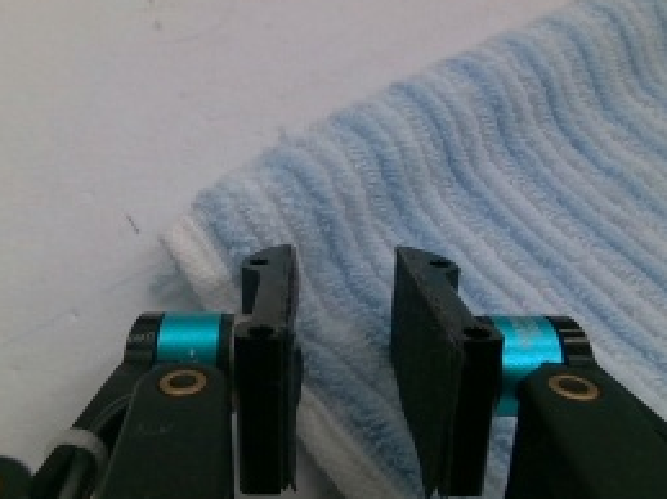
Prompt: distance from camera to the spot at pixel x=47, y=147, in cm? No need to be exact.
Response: ~13 cm.

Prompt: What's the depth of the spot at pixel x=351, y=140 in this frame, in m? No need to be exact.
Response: ~0.11 m.

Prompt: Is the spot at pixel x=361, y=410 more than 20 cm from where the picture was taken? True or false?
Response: False.

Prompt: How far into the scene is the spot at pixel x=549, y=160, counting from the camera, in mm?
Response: ~150 mm.

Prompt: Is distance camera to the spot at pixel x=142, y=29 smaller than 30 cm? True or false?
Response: True.

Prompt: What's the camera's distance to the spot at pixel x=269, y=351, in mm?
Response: ~70 mm.

